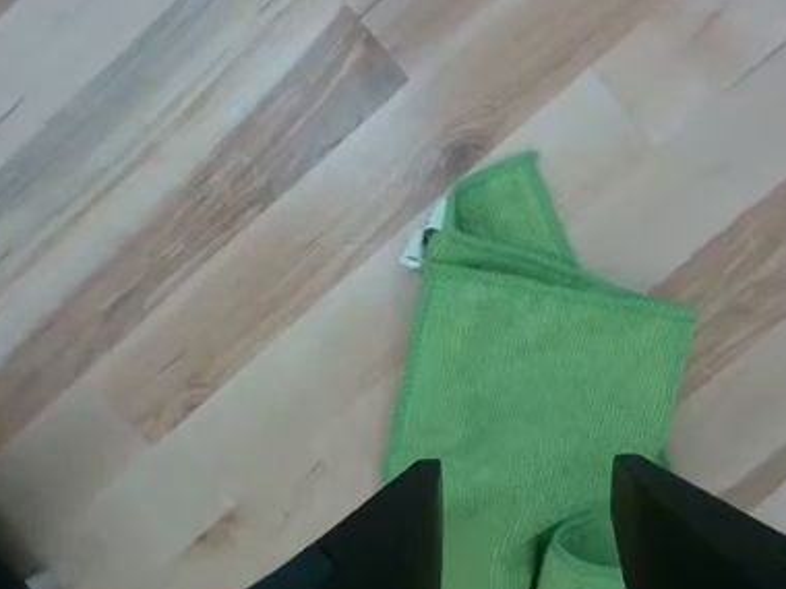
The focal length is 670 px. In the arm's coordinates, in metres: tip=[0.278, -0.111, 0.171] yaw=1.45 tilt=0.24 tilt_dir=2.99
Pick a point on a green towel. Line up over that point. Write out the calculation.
Green towel: at (549, 352)
Going straight down, the gripper lands at: (484, 374)
Offset right in the picture ≈ 0.026 m
Offset up in the picture ≈ 0.009 m
Picture right, in the arm's axes = (cos(yaw), sin(yaw)) = (cos(1.45), sin(1.45)) = (0.121, 0.993)
Picture up, in the arm's axes = (-sin(yaw), cos(yaw)) = (-0.993, 0.121)
Move = offset right × picture right + offset up × picture up = 0.026 × (0.121, 0.993) + 0.009 × (-0.993, 0.121) = (-0.006, 0.027) m
New position = tip + move = (0.278, -0.111) + (-0.006, 0.027) = (0.272, -0.084) m
Distance to move = √((-0.006)² + 0.027²) = 0.028 m
Lined up already (within 0.02 m)? 0.028 ≥ 0.02, so no
